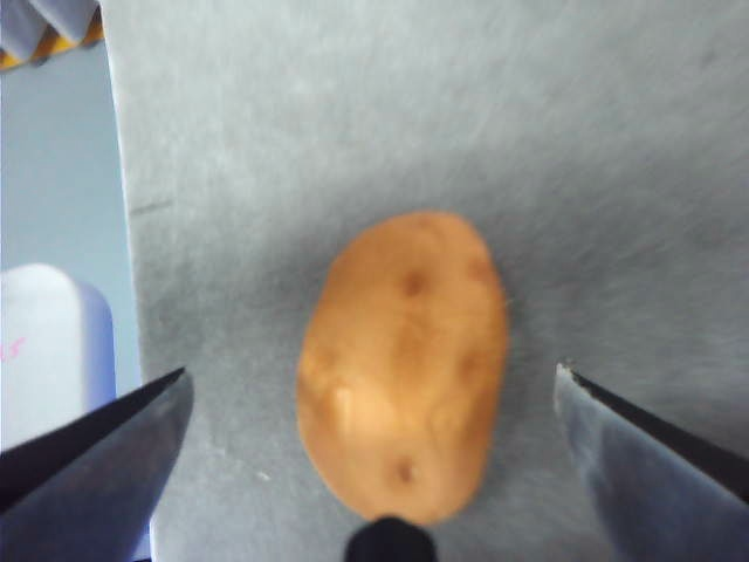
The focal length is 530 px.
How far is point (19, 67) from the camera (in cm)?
128.3
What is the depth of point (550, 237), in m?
0.201
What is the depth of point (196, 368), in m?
0.209
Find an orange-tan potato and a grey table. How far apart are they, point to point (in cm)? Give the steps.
Orange-tan potato: pixel (404, 364), depth ~ 14.4 cm
Grey table: pixel (585, 141), depth ~ 21.1 cm
Difference across the image ~ 10.8 cm
Depth difference = 21.1 - 14.4 = 6.7 cm
Distance = sqrt(difference across the image**2 + depth difference**2) = sqrt(10.8**2 + 6.7**2) = 12.7 cm
